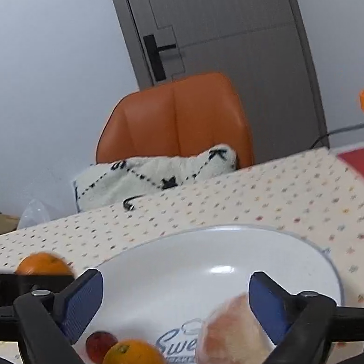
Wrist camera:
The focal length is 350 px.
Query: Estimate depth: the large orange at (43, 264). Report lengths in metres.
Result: 0.203 metres
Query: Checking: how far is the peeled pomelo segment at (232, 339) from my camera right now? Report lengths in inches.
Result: 7.4 inches
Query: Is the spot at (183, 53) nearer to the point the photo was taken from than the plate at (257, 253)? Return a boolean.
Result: False
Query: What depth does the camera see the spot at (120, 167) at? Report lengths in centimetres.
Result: 92.7 centimetres
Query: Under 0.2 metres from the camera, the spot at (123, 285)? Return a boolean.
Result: False
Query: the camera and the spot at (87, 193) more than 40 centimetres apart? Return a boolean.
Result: True
